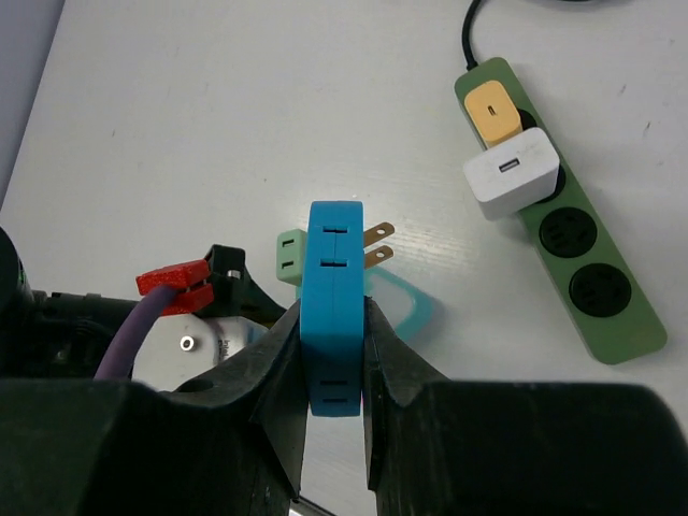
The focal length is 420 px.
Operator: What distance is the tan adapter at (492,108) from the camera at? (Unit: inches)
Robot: approx. 11.3 inches
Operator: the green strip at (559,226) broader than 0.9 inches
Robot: yes
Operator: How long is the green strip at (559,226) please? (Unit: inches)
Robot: approx. 4.6 inches
